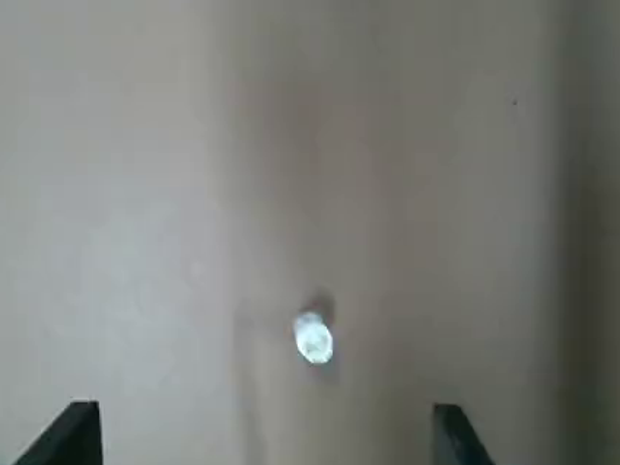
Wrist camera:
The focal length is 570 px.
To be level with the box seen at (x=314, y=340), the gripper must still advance fourteen inches.
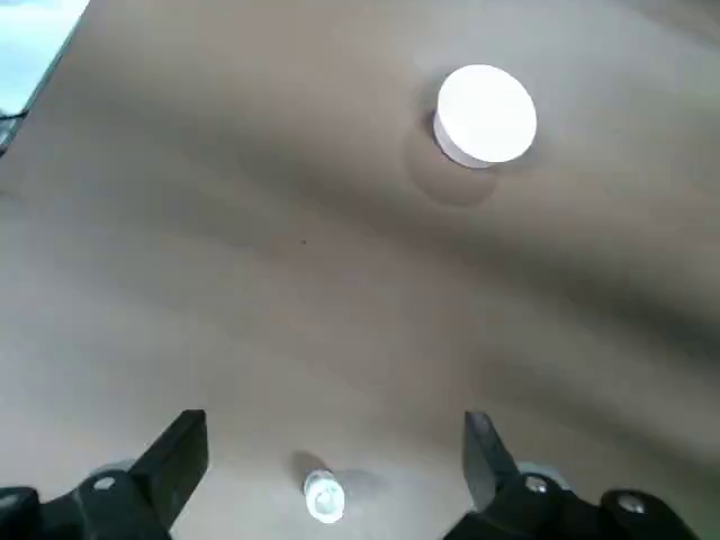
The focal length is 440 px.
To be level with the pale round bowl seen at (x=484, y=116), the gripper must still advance fourteen inches.
